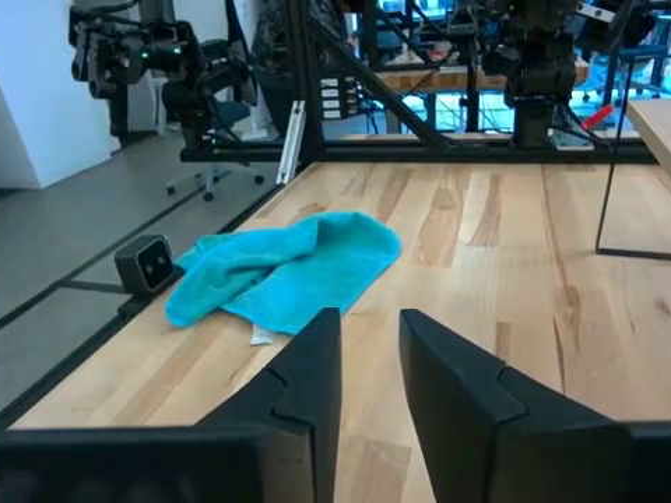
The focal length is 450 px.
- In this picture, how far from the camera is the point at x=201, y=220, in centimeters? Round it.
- about 285 cm
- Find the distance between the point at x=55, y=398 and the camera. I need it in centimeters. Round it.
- about 34 cm
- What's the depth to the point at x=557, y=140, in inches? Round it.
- about 27 in
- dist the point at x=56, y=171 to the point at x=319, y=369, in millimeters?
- about 4356 mm
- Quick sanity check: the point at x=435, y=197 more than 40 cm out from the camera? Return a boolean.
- true
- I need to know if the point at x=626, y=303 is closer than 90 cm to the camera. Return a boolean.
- true
